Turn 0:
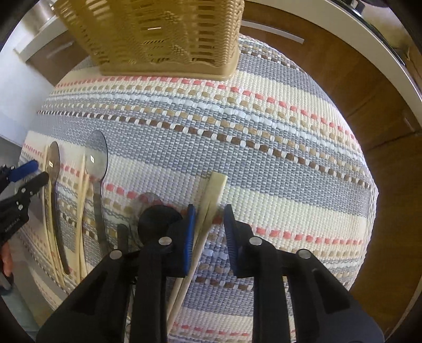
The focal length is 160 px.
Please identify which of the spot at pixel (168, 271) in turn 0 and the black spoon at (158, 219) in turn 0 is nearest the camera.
the spot at pixel (168, 271) in turn 0
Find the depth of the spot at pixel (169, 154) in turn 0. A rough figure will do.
5 inches
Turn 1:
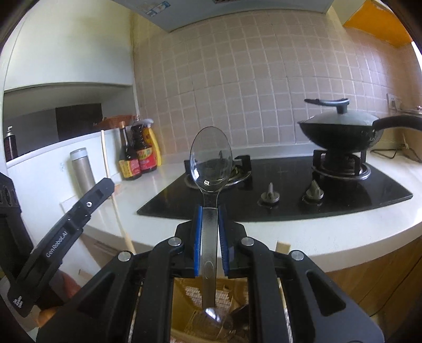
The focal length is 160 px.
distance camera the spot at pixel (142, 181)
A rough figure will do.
25 inches
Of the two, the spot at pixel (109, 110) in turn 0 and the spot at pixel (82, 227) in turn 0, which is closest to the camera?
the spot at pixel (82, 227) in turn 0
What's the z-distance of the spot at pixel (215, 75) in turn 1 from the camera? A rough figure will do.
26 inches
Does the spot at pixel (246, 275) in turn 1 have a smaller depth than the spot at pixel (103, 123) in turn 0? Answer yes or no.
yes
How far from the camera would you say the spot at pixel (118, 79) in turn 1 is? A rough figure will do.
26 inches
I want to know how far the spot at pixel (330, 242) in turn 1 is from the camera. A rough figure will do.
7 inches
